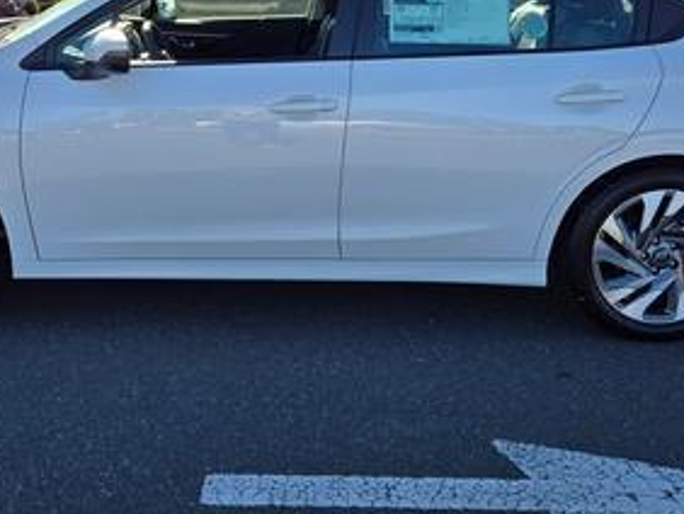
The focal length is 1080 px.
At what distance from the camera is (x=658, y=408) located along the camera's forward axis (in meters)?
3.76

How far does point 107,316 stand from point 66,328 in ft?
0.65

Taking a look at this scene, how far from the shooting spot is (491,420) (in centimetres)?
365

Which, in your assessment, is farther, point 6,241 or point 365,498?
point 6,241

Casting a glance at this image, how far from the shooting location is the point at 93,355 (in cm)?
403

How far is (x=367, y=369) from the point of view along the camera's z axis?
3.98 m

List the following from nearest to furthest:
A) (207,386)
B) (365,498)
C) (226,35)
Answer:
1. (365,498)
2. (207,386)
3. (226,35)

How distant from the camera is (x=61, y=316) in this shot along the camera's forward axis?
435cm

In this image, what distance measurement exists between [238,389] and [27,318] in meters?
1.06

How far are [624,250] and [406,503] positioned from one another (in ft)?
5.03

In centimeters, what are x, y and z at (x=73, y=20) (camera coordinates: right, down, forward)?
(-101, -89, 394)

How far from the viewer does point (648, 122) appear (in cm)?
399

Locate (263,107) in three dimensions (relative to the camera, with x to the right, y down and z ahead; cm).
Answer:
(-29, -55, 391)

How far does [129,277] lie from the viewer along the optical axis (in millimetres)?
4142

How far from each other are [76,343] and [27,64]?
1.08 metres

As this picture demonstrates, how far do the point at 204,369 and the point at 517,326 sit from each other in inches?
50.7

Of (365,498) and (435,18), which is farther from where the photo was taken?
(435,18)

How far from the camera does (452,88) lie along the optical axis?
3.94 metres

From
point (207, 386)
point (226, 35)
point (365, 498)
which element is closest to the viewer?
point (365, 498)

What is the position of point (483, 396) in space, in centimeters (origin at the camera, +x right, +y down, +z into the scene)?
(48, 47, 380)

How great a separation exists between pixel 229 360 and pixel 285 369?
219 millimetres

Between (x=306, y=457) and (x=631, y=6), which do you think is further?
(x=631, y=6)

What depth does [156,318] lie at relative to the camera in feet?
14.3
